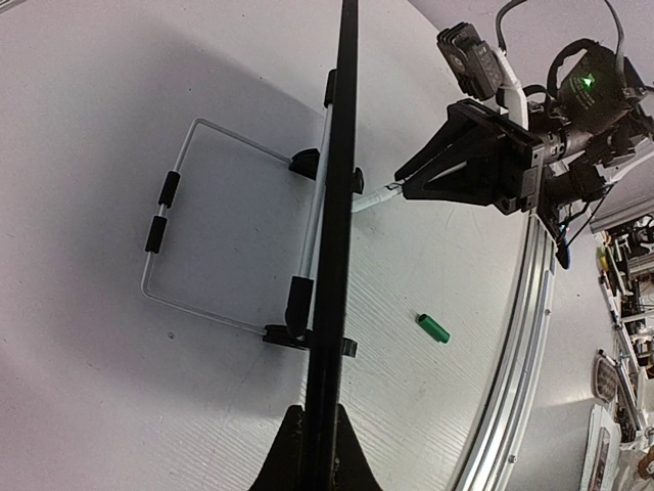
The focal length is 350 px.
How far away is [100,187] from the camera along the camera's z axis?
8.92 inches

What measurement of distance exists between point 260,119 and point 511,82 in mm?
226

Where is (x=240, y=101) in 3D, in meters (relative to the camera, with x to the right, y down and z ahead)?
(-0.075, -0.133, 0.315)

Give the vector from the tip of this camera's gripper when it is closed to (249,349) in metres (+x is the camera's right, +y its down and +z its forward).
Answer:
(-0.052, 0.031, 0.155)

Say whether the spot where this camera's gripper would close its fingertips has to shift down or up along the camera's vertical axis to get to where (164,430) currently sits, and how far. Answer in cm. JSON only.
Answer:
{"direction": "down", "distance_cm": 7.9}

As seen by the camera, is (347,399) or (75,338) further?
(347,399)

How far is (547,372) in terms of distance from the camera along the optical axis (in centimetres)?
43.1

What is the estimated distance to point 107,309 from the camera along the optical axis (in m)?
0.21

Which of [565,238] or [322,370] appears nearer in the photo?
[322,370]

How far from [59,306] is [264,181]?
19.6 cm

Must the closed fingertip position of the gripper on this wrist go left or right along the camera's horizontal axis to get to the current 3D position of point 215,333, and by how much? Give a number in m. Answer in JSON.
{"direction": "left", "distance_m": 0.075}

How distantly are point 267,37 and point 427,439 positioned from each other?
47.8 centimetres

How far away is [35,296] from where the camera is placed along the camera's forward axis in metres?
0.18

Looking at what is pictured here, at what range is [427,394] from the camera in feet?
1.04

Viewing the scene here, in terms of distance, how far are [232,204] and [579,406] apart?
2.247ft

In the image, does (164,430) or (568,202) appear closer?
(164,430)

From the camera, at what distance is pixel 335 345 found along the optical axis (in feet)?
0.20

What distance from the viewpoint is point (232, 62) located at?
32.6 cm

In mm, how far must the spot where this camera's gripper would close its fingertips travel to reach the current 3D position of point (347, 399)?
201

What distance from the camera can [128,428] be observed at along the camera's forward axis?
0.612ft

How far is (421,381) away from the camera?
32.0cm

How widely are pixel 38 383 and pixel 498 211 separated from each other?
587 mm

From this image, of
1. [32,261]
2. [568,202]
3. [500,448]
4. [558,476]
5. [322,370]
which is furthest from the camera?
[568,202]

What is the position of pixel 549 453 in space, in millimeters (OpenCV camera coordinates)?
(360, 334, 387)

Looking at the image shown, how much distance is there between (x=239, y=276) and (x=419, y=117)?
1.144ft

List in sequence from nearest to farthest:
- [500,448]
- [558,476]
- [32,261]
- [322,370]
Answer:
[322,370] → [32,261] → [500,448] → [558,476]

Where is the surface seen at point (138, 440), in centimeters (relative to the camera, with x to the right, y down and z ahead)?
(-12.2, 13.6, 18.7)
